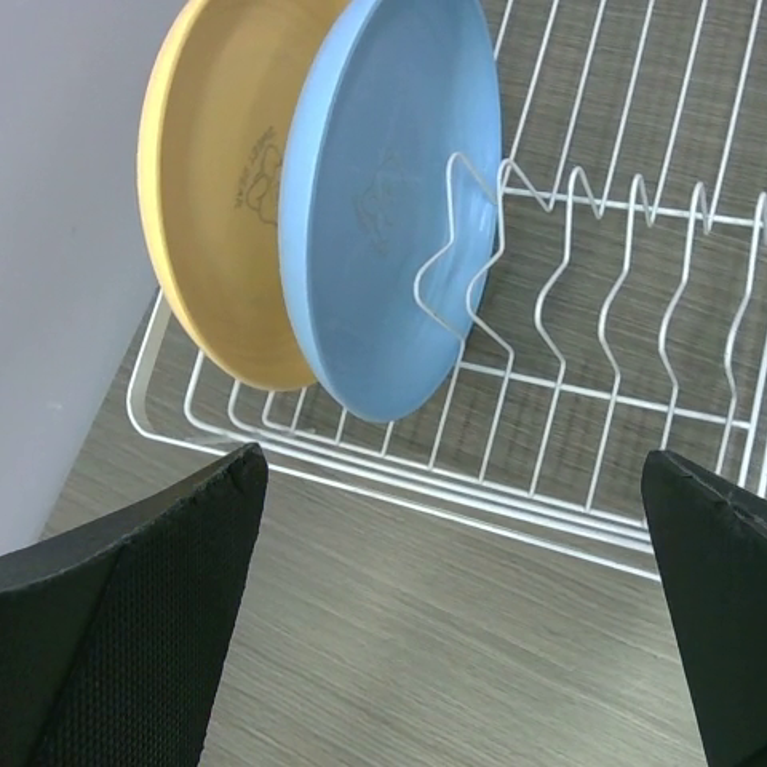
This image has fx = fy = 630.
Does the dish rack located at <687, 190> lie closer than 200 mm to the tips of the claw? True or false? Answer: False
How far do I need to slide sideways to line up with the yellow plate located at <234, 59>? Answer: 94 mm to the left
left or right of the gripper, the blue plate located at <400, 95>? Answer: Left
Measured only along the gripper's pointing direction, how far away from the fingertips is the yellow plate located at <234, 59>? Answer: 186 mm
